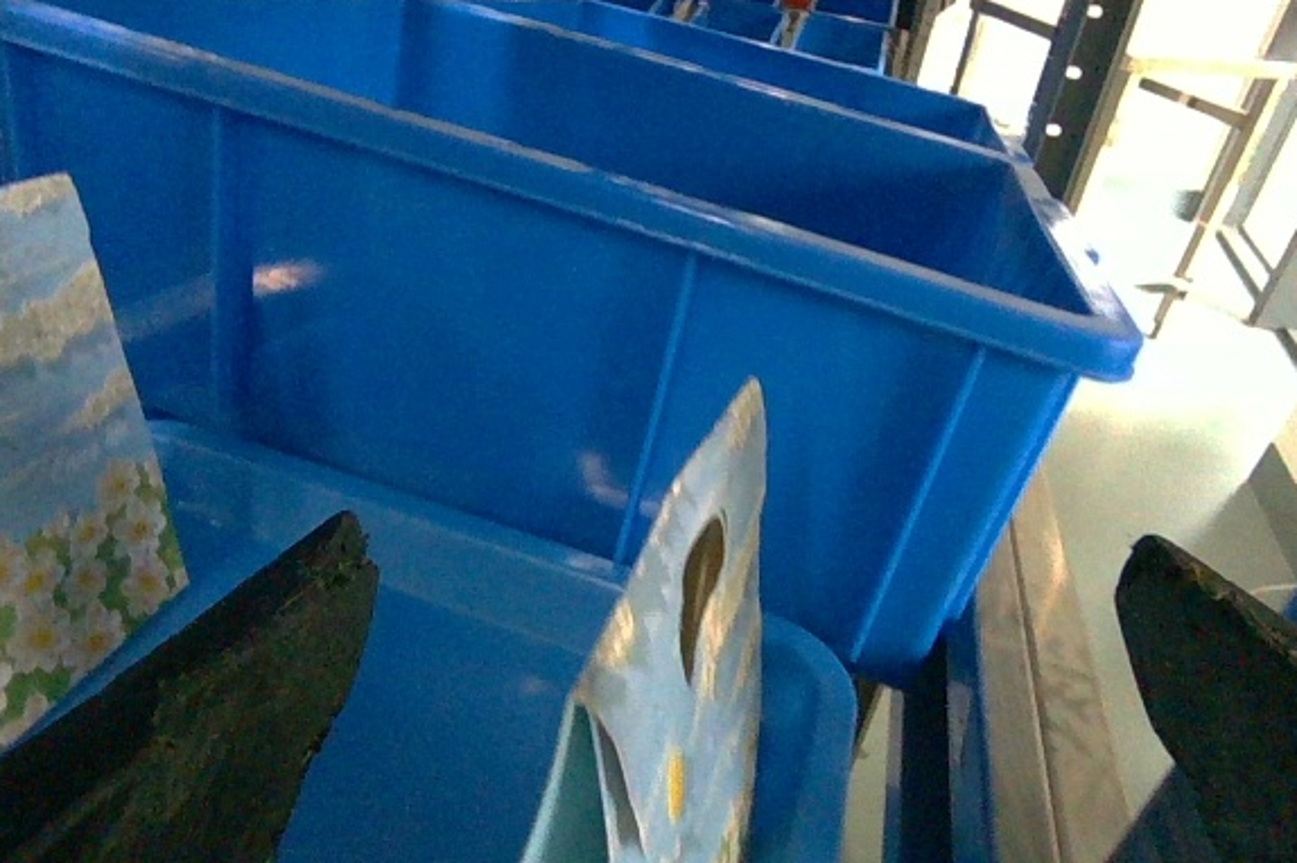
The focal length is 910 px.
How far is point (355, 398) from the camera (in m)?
0.37
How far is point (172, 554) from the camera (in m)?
0.33
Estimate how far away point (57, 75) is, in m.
0.35
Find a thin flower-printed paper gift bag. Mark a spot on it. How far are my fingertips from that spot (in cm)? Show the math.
Where the fingertips would meet: at (748, 543), depth ≈ 10.1 cm
Thin flower-printed paper gift bag: at (53, 552), depth ≈ 27.5 cm
Ahead = object depth − fingertip depth = 27.5 − 10.1 = 17.4 cm
Right of the fingertips ≈ -19.8 cm
Down from the fingertips ≈ 4.3 cm
Total distance = √(ahead² + right² + down²) = √(17.4² + (-19.8)² + 4.3²) = 26.7 cm
